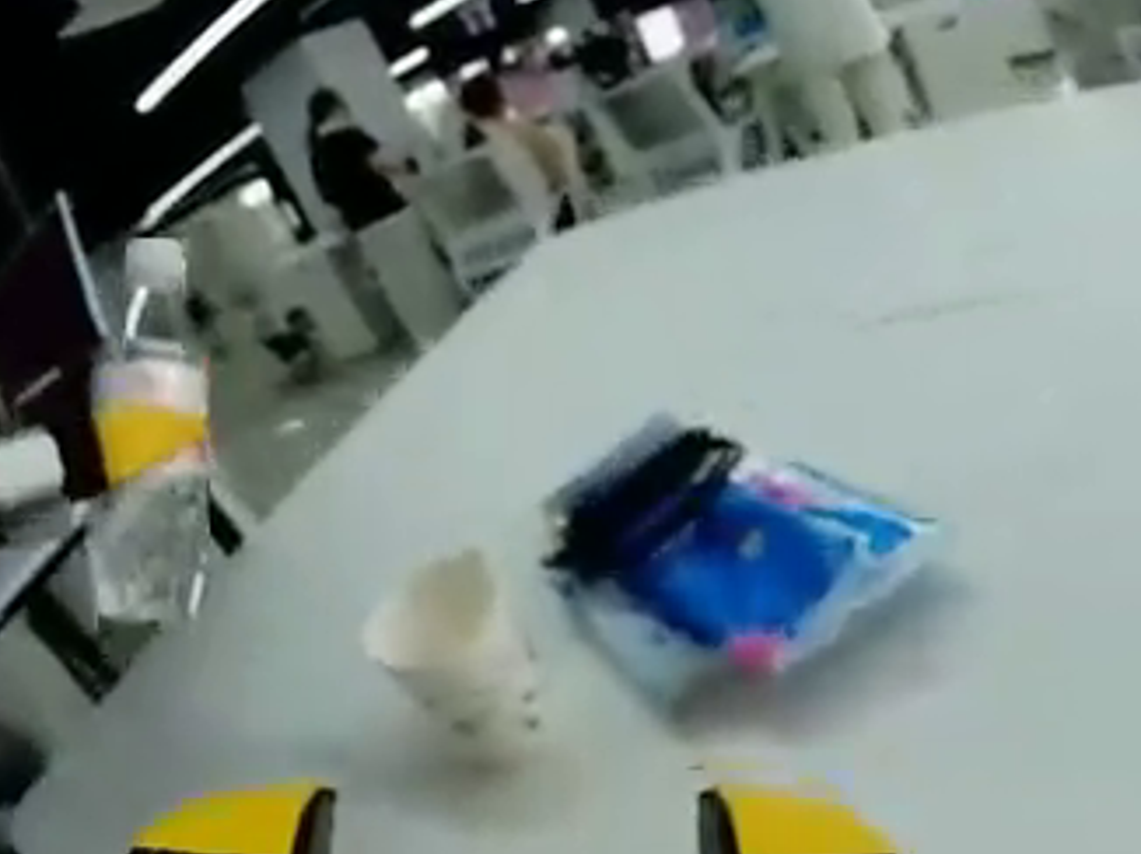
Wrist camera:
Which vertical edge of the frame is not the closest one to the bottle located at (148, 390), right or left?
right
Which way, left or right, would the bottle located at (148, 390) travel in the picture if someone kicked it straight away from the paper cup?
left
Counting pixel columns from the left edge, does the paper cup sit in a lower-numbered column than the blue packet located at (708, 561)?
yes
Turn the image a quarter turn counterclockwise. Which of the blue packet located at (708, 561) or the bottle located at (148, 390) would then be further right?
the blue packet
